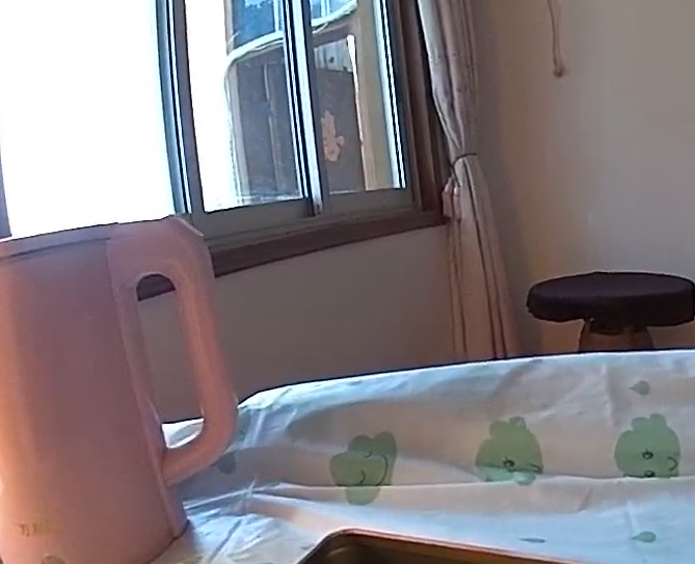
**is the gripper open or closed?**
can't tell, no gripper clearly visible

**How far away does the point at 43,563 sit from the point where this was shot in cm?**
I'd say 33.2 centimeters.

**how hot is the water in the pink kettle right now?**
i can't tell from the photo how hot any water in it might be.

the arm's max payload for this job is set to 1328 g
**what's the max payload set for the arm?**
1328 g

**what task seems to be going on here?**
unclear, maybe something with the kettle

**In this picture, how far from the camera is the pink kettle at 80,402 in cm?**
34.7 centimeters.

